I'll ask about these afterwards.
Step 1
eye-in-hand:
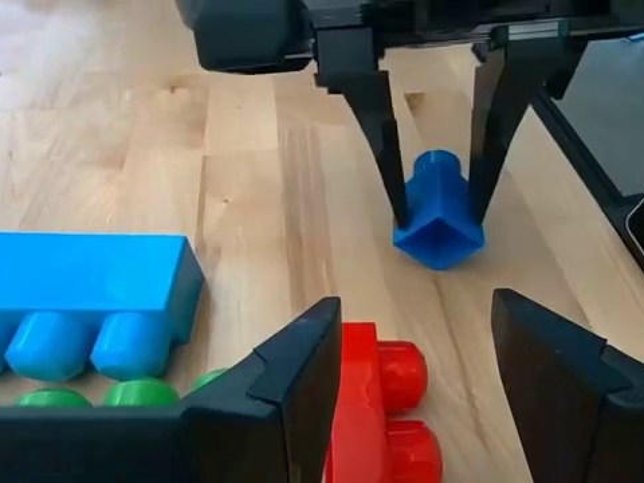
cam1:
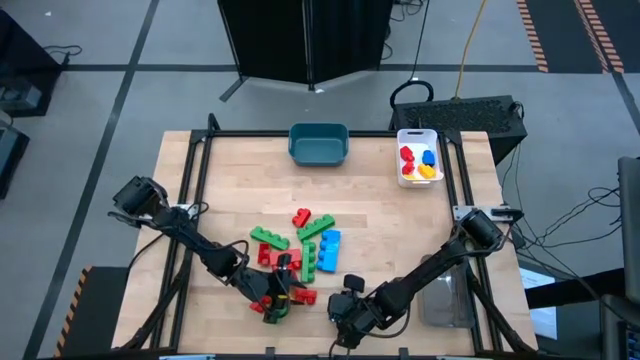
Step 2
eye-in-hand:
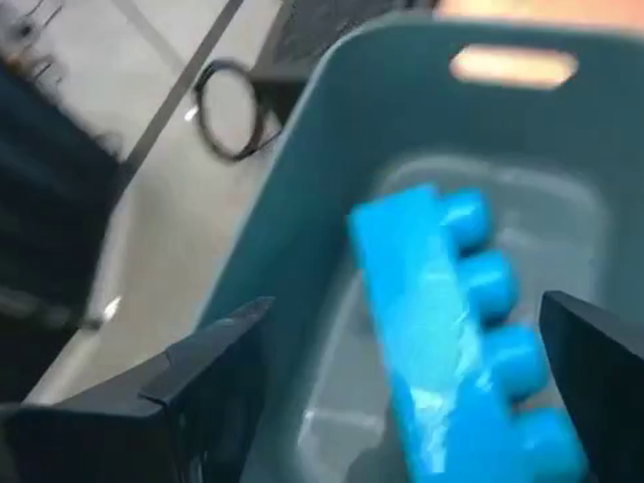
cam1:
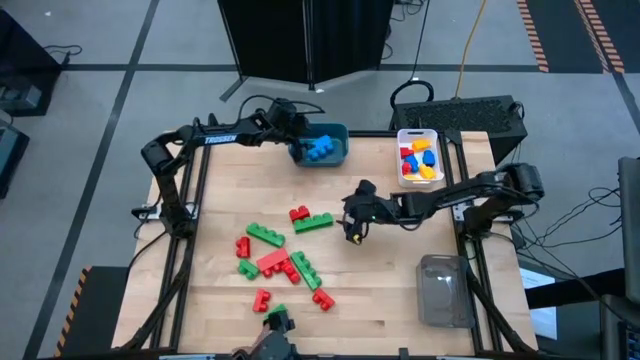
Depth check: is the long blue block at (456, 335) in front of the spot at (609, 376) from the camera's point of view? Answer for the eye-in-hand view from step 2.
no
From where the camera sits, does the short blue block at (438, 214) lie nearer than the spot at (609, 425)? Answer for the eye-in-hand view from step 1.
no
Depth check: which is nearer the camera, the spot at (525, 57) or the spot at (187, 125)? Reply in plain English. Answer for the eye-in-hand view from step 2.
The spot at (525, 57).
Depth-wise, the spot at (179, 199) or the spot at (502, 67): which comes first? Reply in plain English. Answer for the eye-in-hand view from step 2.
The spot at (502, 67) is closer.
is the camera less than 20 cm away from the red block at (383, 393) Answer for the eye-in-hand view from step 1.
yes
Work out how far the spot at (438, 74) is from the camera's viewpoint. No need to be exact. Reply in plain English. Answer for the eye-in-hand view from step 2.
About 18 cm.
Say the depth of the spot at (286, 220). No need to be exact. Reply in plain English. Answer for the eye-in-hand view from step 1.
About 24 cm.
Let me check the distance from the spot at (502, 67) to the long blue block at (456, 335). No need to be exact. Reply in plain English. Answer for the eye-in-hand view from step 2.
My estimate is 17 cm.
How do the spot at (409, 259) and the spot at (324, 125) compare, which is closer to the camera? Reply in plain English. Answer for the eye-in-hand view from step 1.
The closer one is the spot at (409, 259).
